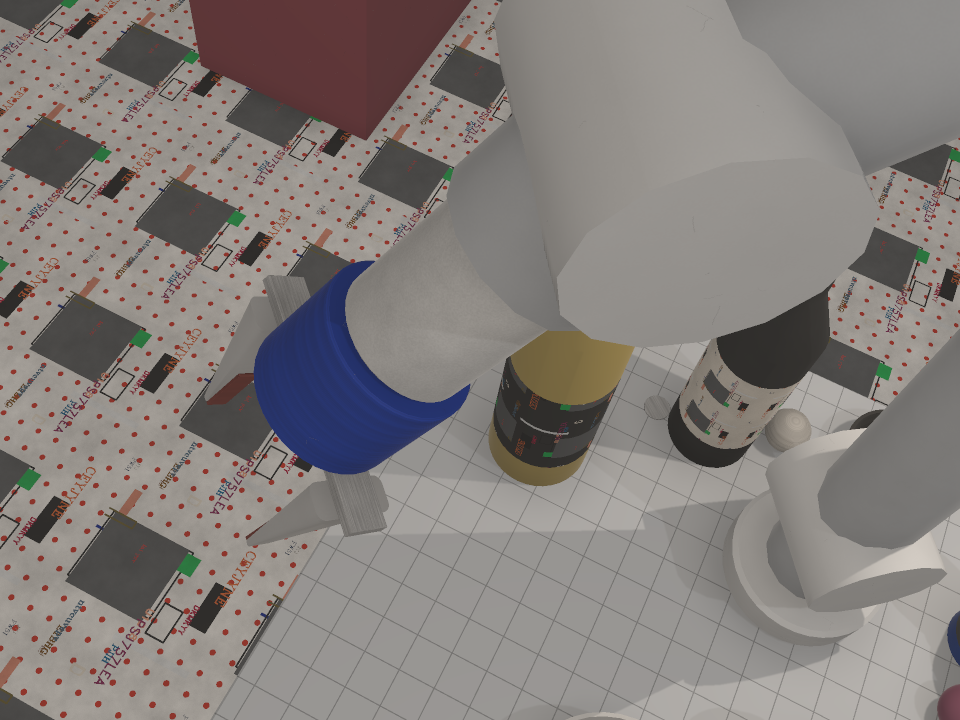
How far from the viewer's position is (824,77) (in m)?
0.29

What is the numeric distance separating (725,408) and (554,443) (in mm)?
141

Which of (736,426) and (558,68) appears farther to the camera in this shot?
(736,426)

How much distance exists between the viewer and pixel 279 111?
2195 mm

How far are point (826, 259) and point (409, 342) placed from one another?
0.499ft

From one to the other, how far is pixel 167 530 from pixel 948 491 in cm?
137.3

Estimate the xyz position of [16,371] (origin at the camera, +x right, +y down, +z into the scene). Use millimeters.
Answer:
(-821, 20, 1842)

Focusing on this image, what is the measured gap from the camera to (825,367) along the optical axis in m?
2.01

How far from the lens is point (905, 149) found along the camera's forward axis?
0.31 metres

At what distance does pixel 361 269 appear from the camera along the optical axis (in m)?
0.43

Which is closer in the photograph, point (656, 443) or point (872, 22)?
point (872, 22)

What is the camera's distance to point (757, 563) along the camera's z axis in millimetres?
845

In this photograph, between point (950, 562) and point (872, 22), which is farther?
point (950, 562)

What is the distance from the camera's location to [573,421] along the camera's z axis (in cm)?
78.8

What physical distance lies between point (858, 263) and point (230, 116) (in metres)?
1.34

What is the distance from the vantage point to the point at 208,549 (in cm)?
171.8

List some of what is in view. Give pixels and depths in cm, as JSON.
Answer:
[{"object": "coin", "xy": [657, 407], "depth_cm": 94.5}, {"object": "bottle", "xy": [746, 383], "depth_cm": 79.4}]

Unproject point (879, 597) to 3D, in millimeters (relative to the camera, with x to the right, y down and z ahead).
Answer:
(299, 178, 777)
